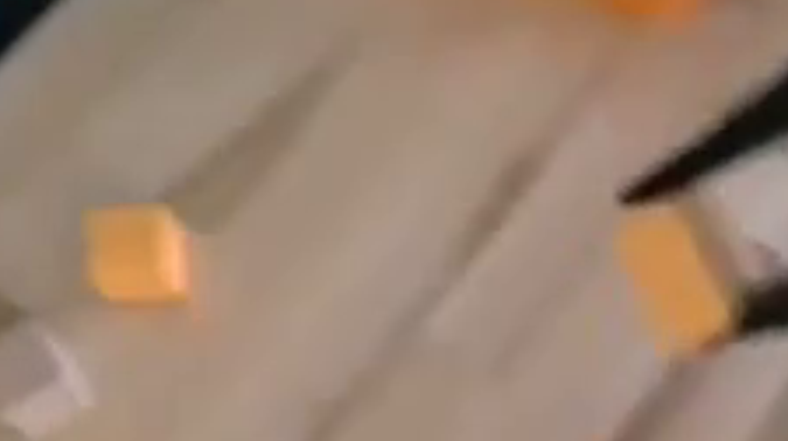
Along the camera's viewing axis, the orange block at (138, 236) is 44.3 cm out.
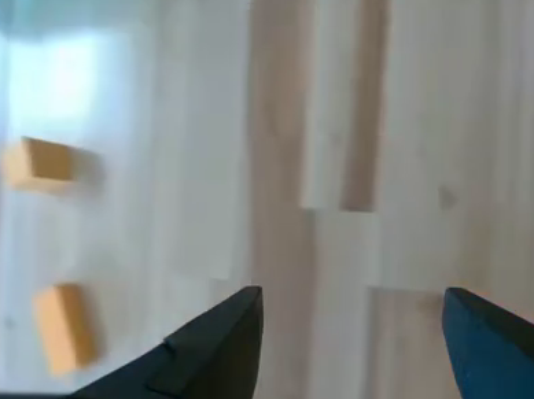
Along the camera's viewing axis, the orange block at (59, 303) is 31.3 cm out.
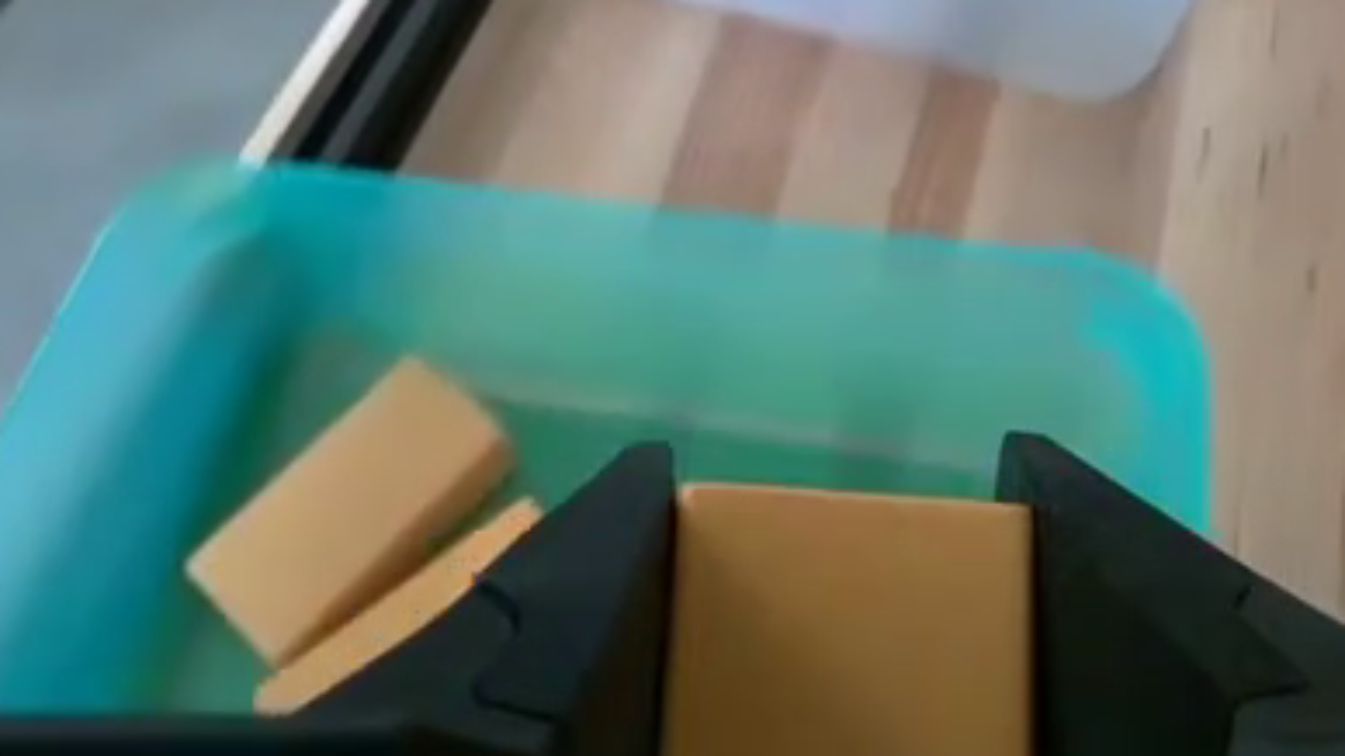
Along the camera's viewing axis, the tan block at (403, 466) is 22.2 cm out.
